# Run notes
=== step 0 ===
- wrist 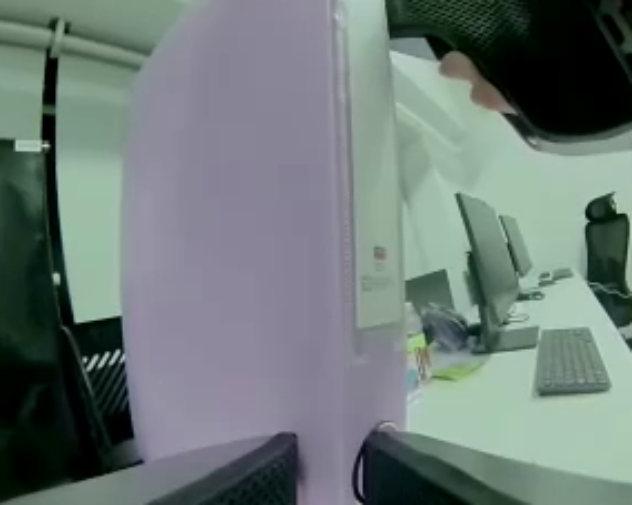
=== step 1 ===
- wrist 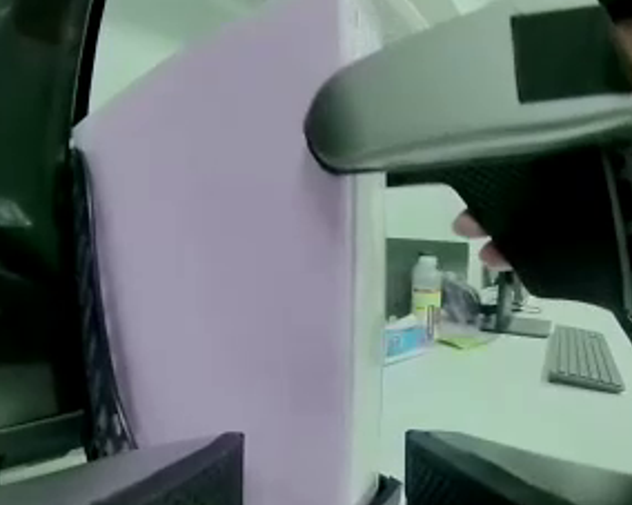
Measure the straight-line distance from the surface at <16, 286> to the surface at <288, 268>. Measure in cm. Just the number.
18.7

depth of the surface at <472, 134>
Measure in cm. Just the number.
7.8

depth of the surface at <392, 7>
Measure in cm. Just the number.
98.2

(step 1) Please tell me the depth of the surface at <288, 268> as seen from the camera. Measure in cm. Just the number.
10.9

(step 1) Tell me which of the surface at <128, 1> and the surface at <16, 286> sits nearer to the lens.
surface at <16, 286>

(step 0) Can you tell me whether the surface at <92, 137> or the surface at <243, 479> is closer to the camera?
surface at <243, 479>

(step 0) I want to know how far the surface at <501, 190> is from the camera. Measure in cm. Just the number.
246.8

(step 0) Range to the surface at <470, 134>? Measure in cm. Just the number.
259.6

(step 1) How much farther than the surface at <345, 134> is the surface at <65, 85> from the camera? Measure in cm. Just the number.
8.3

